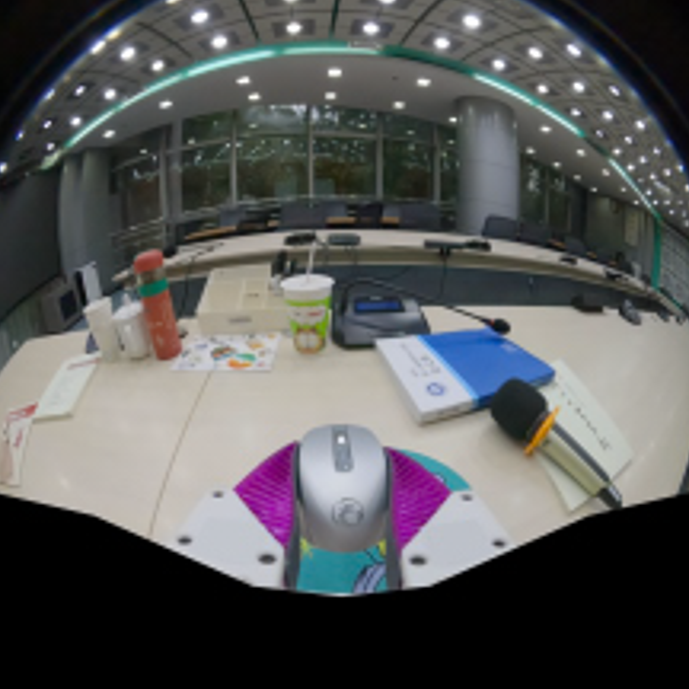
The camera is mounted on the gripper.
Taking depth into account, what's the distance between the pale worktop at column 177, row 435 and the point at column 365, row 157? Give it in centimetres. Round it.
554 cm or so.

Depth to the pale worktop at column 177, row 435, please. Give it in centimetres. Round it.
The depth is 33 cm.

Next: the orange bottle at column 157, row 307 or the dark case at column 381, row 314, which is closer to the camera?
That's the orange bottle.

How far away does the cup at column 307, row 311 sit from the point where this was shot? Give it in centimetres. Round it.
Estimated at 47 cm.

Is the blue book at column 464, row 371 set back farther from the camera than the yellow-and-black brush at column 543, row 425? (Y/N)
Y

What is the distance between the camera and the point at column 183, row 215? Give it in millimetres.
4087 mm, roughly.

